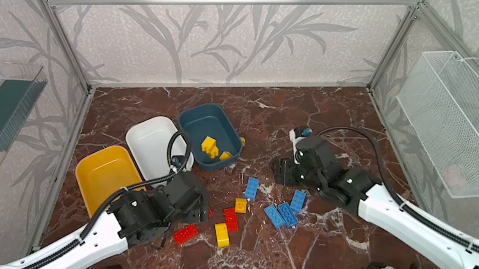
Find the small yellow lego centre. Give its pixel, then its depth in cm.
(240, 207), 89.4 cm
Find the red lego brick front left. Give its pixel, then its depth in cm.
(189, 232), 84.3 cm
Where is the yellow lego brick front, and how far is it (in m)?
(221, 231), 0.843 m
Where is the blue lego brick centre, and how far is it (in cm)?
(252, 188), 93.5 cm
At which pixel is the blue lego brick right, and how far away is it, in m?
(297, 202), 0.903 m
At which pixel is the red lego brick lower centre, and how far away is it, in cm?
(232, 219), 86.3 cm
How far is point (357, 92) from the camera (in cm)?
121.0
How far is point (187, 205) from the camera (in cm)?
56.7
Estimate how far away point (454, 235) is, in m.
0.45
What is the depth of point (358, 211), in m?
0.55
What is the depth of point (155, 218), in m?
0.51
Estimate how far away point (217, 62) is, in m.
1.19
